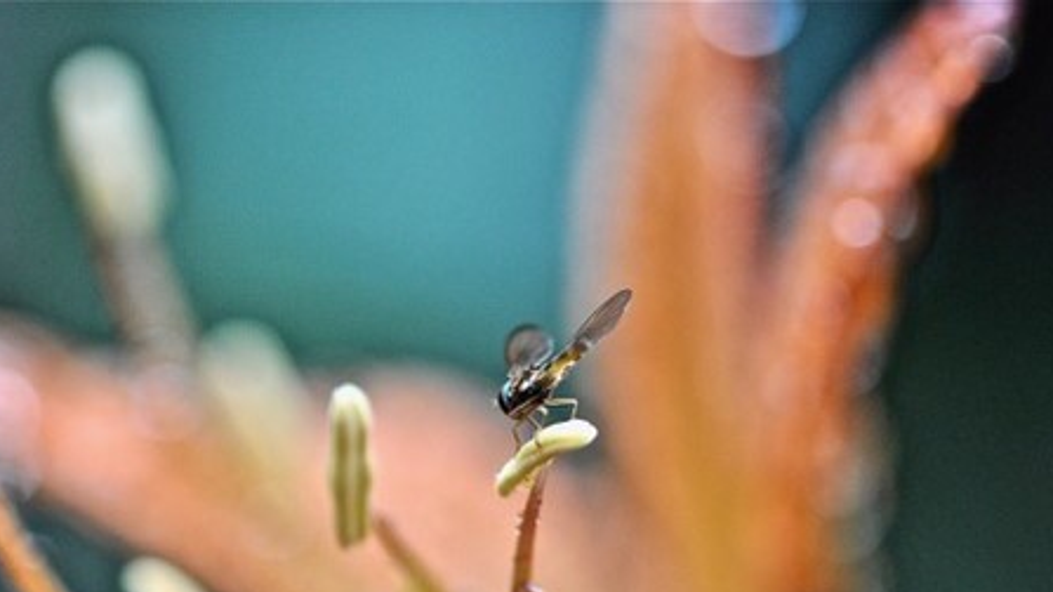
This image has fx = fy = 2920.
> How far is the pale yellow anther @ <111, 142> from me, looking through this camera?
The depth is 0.19 metres.
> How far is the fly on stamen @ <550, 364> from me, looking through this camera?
The depth is 0.14 metres.
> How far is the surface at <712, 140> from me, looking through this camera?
The depth is 0.18 metres.
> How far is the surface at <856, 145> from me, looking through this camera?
The depth is 0.17 metres.
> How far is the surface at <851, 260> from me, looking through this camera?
The depth is 0.17 metres.
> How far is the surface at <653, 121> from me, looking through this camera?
The depth is 0.18 metres.
